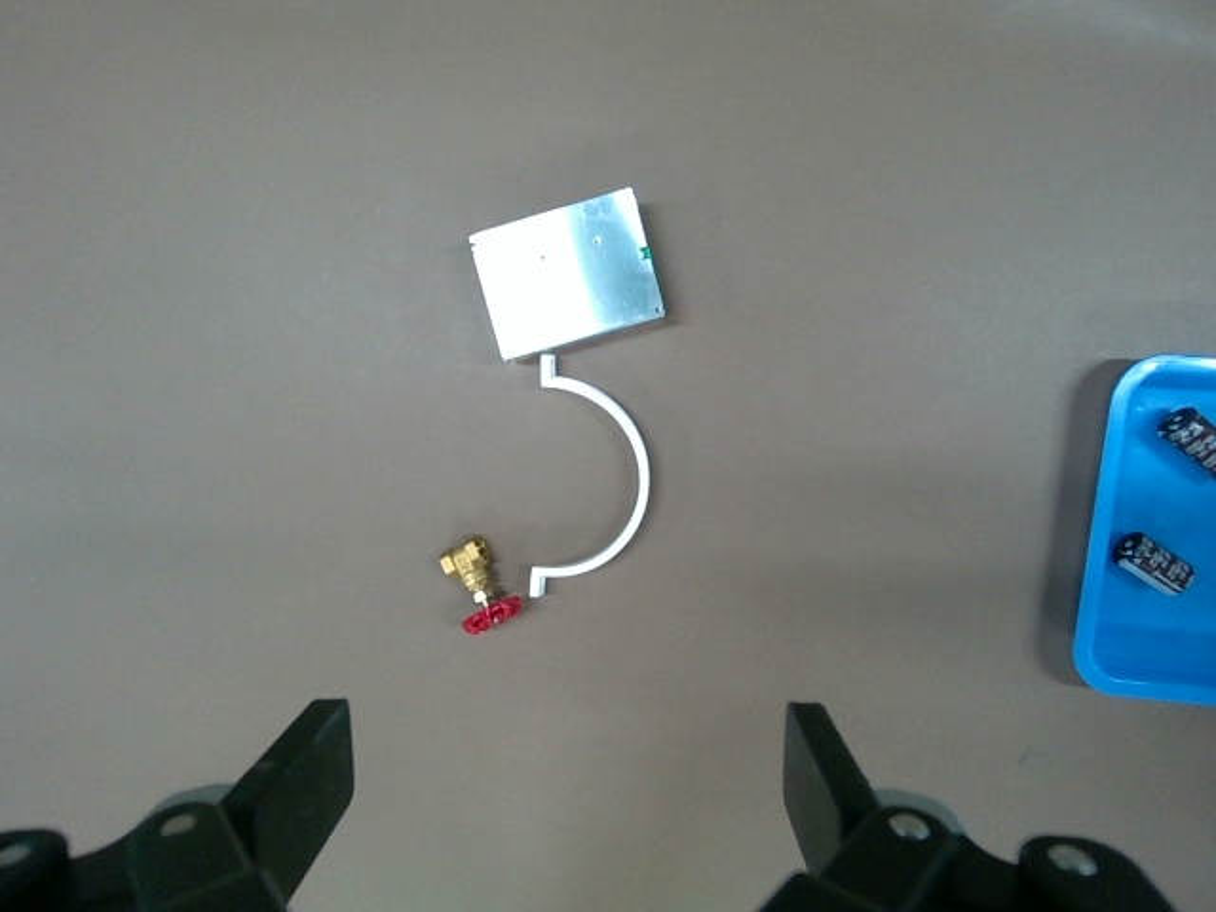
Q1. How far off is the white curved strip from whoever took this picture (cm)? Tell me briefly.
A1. Close to 58.5 centimetres.

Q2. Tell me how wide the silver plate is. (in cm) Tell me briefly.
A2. Something like 12.9 centimetres.

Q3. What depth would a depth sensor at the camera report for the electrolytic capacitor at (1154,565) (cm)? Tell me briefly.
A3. 55.6 centimetres or so.

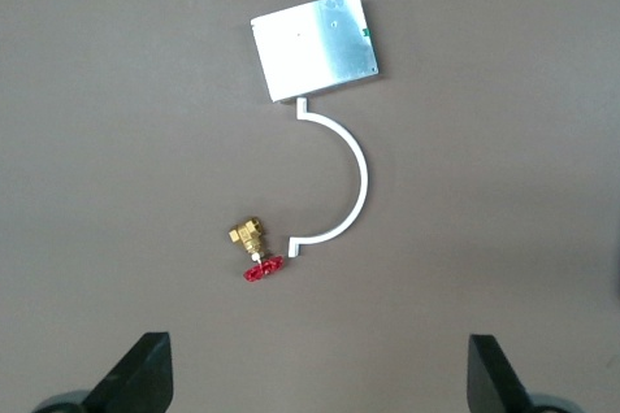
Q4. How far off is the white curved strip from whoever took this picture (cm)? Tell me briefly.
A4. Close to 61.2 centimetres.

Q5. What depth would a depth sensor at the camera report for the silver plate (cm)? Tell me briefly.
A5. 58.6 centimetres or so.

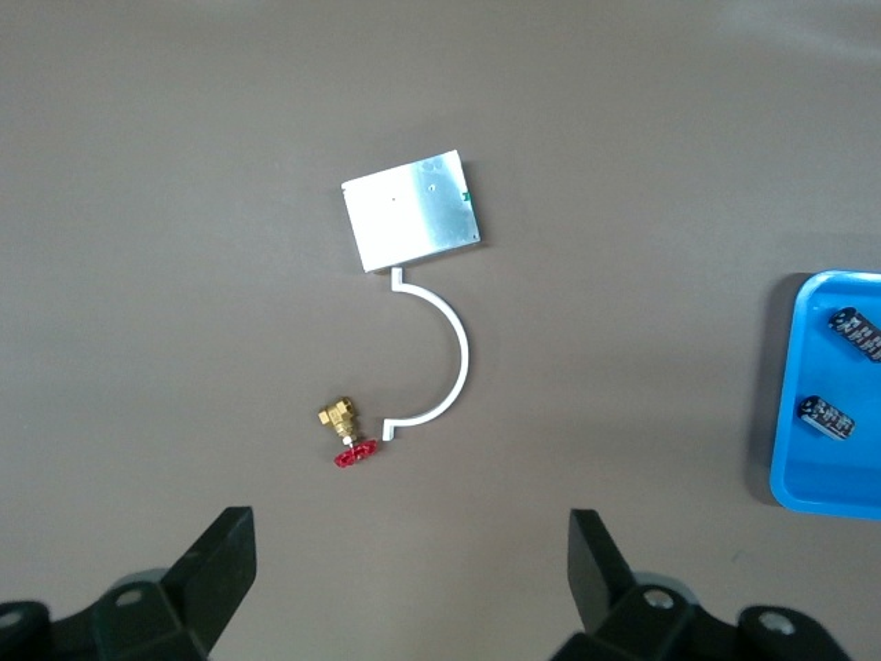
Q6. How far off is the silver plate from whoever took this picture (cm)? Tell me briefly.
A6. Close to 57.2 centimetres.

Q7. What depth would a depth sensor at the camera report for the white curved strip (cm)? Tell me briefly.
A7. 59.7 centimetres or so.

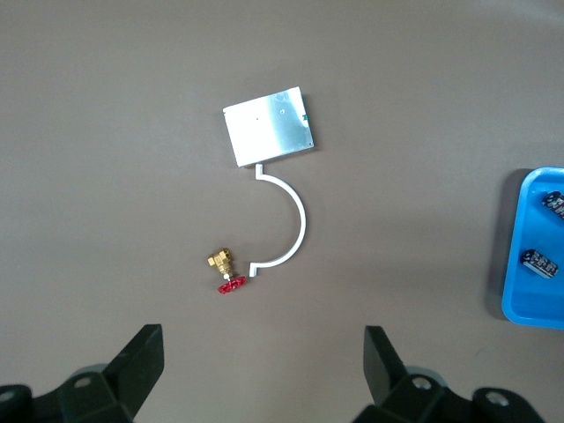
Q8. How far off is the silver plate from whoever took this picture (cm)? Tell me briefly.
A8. Close to 55.7 centimetres.

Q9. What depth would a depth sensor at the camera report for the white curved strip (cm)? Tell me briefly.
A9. 58.4 centimetres or so.

